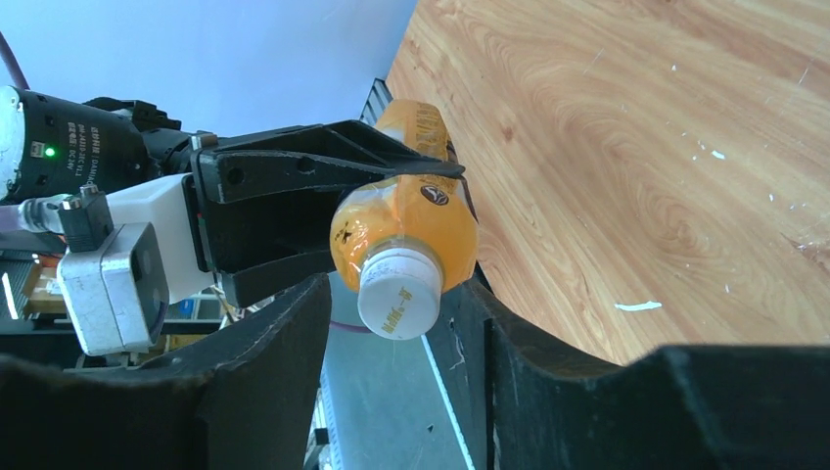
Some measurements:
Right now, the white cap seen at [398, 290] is 0.4 centimeters from the gripper tips.
